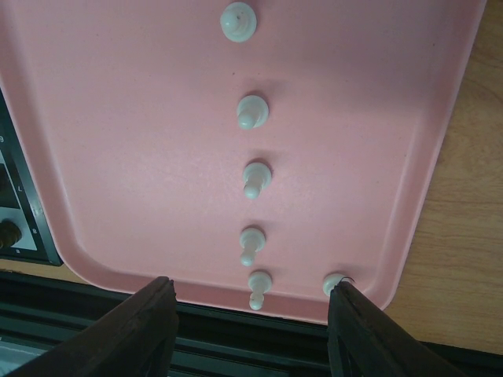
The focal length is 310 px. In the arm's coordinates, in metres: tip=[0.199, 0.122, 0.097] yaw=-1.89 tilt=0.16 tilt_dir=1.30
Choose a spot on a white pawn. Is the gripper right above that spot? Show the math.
White pawn: at (259, 280)
Spot straight below the gripper: (281, 181)
Offset right in the picture ≈ -0.011 m
Offset up in the picture ≈ -0.069 m
Picture right, in the arm's axes = (cos(yaw), sin(yaw)) = (cos(-1.89), sin(-1.89)) = (-0.314, -0.949)
Picture up, in the arm's axes = (-sin(yaw), cos(yaw)) = (0.949, -0.314)
Move = offset right × picture right + offset up × picture up = -0.011 × (-0.314, -0.949) + (-0.069) × (0.949, -0.314) = (-0.062, 0.032) m
Goal = tip + move = (0.199, 0.122) + (-0.062, 0.032) = (0.137, 0.154) m
Length of the move = √((-0.062)² + 0.032²) = 0.070 m
Lined up (within 0.02 m)? 0.070 ≥ 0.02, so no
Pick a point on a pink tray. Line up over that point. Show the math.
Pink tray: at (122, 90)
Spot straight below the gripper: (281, 181)
Offset right in the picture ≈ -0.086 m
Offset up in the picture ≈ 0.047 m
Picture right, in the arm's axes = (cos(yaw), sin(yaw)) = (cos(-1.89), sin(-1.89)) = (-0.314, -0.949)
Picture up, in the arm's axes = (-sin(yaw), cos(yaw)) = (0.949, -0.314)
Move = offset right × picture right + offset up × picture up = -0.086 × (-0.314, -0.949) + 0.047 × (0.949, -0.314) = (0.072, 0.067) m
Goal = tip + move = (0.199, 0.122) + (0.072, 0.067) = (0.271, 0.189) m
Length of the move = √(0.072² + 0.067²) = 0.098 m
Lined up before moving (within 0.02 m)? 0.098 ≥ 0.02, so no
